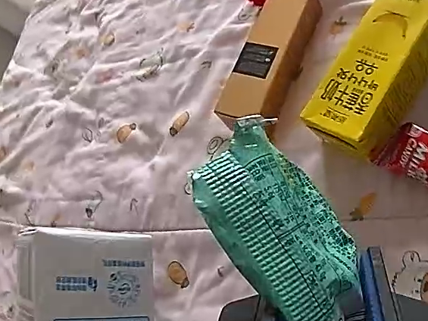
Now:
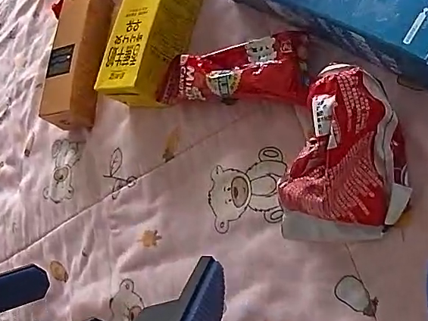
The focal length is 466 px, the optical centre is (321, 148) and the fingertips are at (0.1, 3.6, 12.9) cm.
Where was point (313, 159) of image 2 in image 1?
out of view
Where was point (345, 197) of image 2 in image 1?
out of view
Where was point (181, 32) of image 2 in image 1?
[411, 93]
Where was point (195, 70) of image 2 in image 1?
out of view
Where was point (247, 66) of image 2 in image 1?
out of view
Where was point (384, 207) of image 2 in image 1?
out of view
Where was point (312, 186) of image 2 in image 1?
out of view
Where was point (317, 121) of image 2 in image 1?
out of view
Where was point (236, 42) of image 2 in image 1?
out of view
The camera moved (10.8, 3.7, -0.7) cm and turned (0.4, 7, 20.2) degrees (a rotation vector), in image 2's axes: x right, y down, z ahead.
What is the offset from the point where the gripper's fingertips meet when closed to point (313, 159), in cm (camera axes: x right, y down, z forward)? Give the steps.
Match in image 1: out of view, so can't triangulate
Depth ≈ 21.3 cm
Right of the camera = (x - centre x) · depth / focal length = (313 - 321) · 21.3 / 466 = -0.4 cm
Down from the camera = (y - centre y) · depth / focal length = (159 - 148) · 21.3 / 466 = 0.5 cm
Offset = (right, down, depth) - fingertips = (-0.4, 0.5, 21.3) - (0.1, 3.6, 12.9) = (-0.5, -3.1, 8.4) cm
Between the fingers? no
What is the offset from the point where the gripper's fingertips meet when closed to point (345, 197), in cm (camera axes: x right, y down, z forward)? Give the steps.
Match in image 1: out of view, so can't triangulate
Depth ≈ 21.9 cm
Right of the camera = (x - centre x) · depth / focal length = (345 - 321) · 21.9 / 466 = 1.1 cm
Down from the camera = (y - centre y) · depth / focal length = (197 - 148) · 21.9 / 466 = 2.3 cm
Offset = (right, down, depth) - fingertips = (1.1, 2.3, 21.9) - (0.1, 3.6, 12.9) = (1.0, -1.3, 9.0) cm
Between the fingers? no
